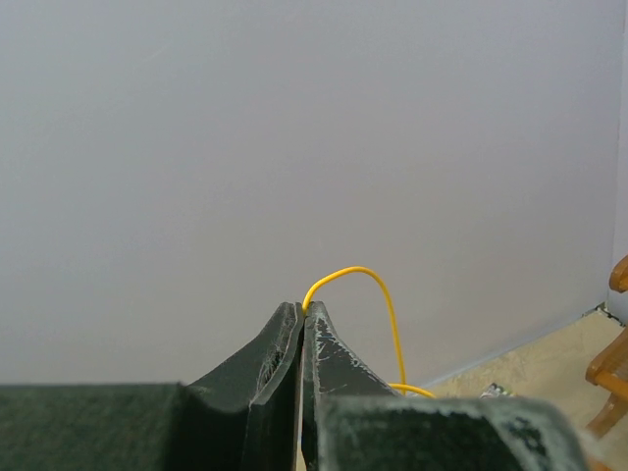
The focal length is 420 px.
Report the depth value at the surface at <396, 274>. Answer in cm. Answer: 66.5 cm
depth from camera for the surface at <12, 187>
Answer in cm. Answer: 47.6 cm
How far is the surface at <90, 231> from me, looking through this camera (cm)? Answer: 51.9 cm
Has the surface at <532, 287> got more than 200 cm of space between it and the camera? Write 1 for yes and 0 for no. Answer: 0
